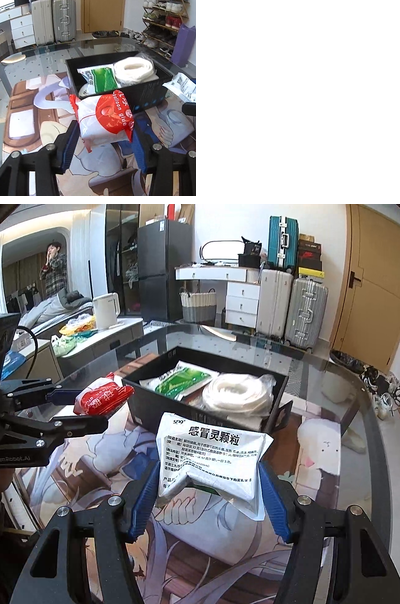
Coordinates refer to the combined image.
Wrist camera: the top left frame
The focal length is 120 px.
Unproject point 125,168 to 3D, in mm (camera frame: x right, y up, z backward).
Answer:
(37, -99, -152)

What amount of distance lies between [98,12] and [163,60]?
2181mm

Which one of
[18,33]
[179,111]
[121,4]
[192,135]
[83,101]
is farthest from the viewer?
[121,4]

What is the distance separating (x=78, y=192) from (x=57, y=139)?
0.318ft

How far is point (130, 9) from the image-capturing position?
1.953m

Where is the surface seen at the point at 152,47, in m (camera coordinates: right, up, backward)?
(0.817, 0.749, -1.630)

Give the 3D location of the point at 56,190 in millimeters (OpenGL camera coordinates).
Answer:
(-22, -48, -48)

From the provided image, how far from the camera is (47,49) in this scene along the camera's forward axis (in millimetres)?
487

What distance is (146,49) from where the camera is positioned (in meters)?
0.507

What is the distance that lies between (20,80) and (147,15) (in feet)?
5.988

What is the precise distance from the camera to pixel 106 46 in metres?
0.514

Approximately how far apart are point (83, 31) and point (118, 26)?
79.1cm

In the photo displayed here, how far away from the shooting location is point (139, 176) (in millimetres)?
141

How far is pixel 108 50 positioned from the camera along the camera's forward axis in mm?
482

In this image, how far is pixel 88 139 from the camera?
100mm

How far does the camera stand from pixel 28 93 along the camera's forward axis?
0.863ft

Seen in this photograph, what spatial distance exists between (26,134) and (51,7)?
182.1cm

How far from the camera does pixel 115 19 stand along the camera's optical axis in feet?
7.208

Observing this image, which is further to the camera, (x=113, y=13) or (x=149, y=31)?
(x=113, y=13)

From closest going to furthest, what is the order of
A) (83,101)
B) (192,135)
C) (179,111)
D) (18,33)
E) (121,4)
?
(83,101) → (192,135) → (179,111) → (18,33) → (121,4)

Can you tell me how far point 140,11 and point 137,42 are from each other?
181.0 cm

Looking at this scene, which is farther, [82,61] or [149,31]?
[149,31]

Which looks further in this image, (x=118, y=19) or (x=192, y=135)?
(x=118, y=19)
